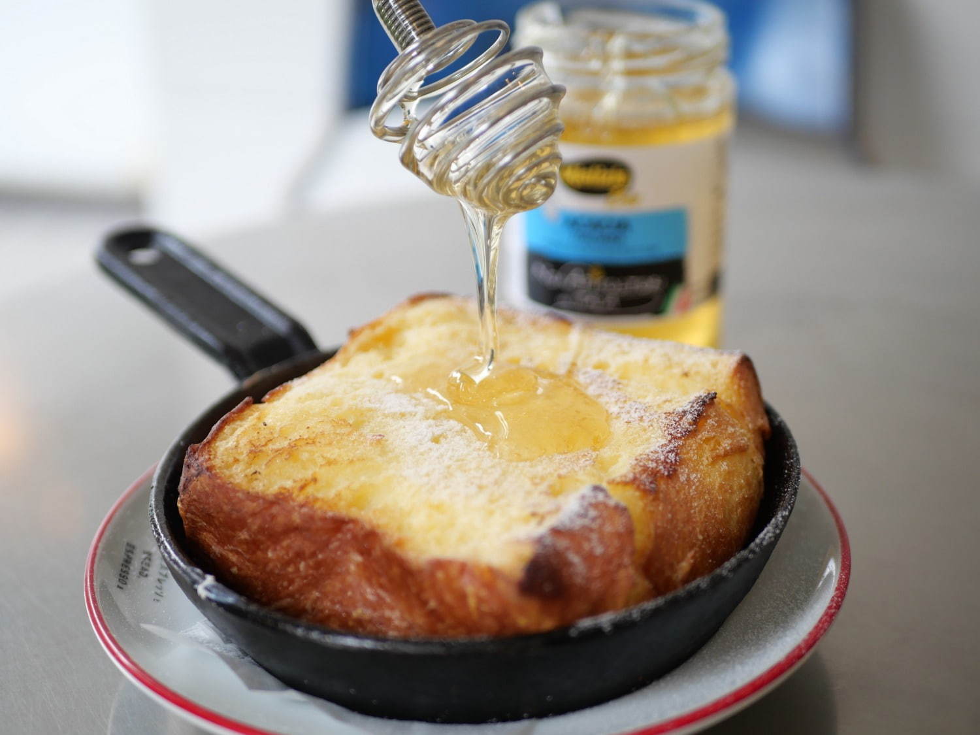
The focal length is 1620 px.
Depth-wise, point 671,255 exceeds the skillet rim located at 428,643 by 24.5 centimeters.
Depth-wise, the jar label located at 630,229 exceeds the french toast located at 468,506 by 20.7 centimeters.
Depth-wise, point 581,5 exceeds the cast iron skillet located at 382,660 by 30.2 centimeters.
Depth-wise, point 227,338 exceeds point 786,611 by 11.5 centimeters.
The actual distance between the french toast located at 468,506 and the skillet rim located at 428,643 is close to 4.4 centimeters.
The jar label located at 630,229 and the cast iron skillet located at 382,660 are 27.5 centimeters apart.
